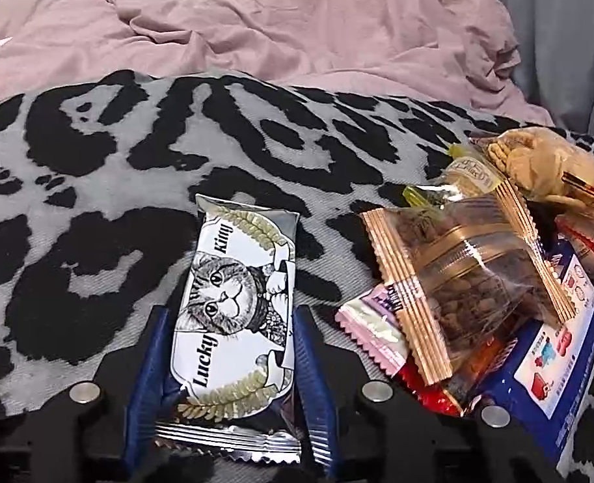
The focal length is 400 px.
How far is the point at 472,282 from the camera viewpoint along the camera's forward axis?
0.398 ft

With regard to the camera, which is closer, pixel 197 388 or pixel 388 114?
pixel 197 388

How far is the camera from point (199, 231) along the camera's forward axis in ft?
0.487

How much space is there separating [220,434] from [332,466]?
4.7 cm

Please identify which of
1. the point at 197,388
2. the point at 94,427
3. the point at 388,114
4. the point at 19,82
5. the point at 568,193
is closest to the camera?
the point at 94,427

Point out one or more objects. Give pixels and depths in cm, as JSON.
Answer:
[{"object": "brown-striped bag", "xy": [466, 286], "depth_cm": 12.2}, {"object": "cat-print packet", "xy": [232, 316], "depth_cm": 12.5}, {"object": "leopard-print blanket", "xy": [25, 260], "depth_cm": 12.1}]

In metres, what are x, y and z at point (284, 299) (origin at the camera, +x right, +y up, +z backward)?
(-0.004, -0.019, -0.134)

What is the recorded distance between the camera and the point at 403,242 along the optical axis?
0.143 meters

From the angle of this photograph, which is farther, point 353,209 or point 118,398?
point 353,209

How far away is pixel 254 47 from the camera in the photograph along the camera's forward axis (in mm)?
510

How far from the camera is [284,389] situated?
116mm

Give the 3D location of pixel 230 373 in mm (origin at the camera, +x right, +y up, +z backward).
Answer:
(-19, -40, -115)

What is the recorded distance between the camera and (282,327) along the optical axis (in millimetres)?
127

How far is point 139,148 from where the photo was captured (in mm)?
168

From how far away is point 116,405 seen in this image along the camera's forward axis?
0.238ft

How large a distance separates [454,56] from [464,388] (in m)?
0.629

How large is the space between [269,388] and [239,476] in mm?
29

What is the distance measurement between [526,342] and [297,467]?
0.090 meters
